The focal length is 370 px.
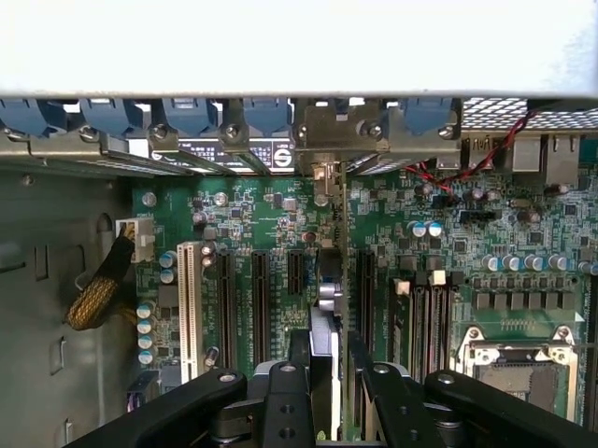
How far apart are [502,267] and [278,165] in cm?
14.6

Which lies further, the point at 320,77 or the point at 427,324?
the point at 427,324

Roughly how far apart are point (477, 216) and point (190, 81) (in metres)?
0.191

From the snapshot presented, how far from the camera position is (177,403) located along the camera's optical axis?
86 millimetres

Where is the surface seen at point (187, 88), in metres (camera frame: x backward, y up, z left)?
(-0.061, 0.024, 0.019)

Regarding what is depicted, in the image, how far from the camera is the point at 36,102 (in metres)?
0.089

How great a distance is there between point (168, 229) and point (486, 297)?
191mm

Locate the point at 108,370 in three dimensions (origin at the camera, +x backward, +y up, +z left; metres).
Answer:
(-0.200, -0.078, 0.104)

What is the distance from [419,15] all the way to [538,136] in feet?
0.524

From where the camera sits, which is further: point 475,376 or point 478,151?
point 475,376

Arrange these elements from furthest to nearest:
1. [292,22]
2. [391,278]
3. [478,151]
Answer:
[391,278]
[478,151]
[292,22]

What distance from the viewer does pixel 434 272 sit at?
0.201 metres

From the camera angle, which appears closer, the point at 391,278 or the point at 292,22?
the point at 292,22

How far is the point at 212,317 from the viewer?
8.66 inches

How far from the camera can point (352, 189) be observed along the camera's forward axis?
215mm

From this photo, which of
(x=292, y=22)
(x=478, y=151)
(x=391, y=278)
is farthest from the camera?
(x=391, y=278)

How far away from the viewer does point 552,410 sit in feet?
0.741

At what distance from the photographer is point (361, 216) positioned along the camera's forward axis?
21.6cm

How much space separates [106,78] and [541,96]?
7.5 cm

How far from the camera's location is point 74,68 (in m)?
0.060

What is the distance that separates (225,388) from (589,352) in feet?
0.787

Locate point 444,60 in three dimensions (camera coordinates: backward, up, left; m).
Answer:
(-0.062, 0.029, -0.025)

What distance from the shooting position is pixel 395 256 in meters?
0.218
